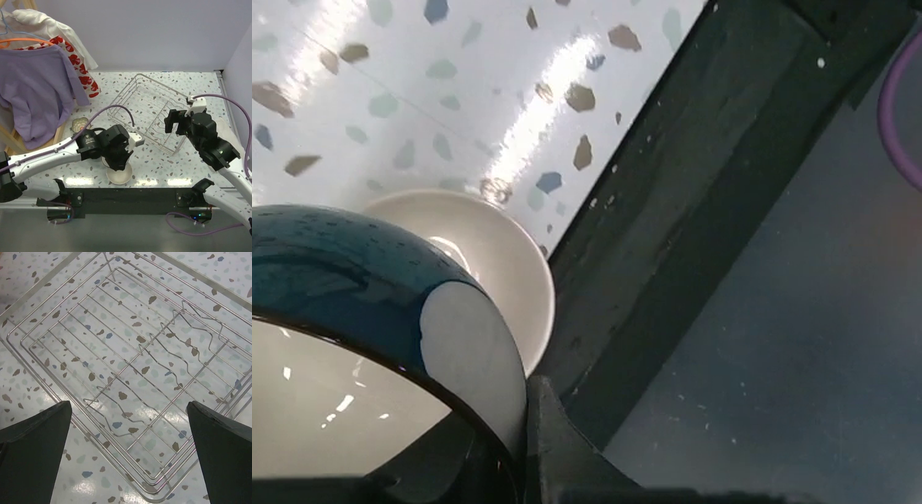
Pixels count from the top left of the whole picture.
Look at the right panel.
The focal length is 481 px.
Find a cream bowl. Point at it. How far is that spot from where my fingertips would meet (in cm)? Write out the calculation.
Where the fingertips would meet: at (515, 379), depth: about 14.8 cm
Cream bowl: at (503, 264), depth: about 24.8 cm
Forward = object depth - fingertip depth = 24.8 - 14.8 = 10.0 cm
Right of the fingertips: about -1.1 cm
Down from the fingertips: about -4.3 cm
Total distance = sqrt(forward^2 + right^2 + down^2) = sqrt(10.0^2 + (-1.1)^2 + (-4.3)^2) = 10.9 cm
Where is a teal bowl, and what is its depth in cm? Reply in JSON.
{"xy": [300, 264], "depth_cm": 8.5}
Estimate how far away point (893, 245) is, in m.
0.366
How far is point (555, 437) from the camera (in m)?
0.088
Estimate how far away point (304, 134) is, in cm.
24.1
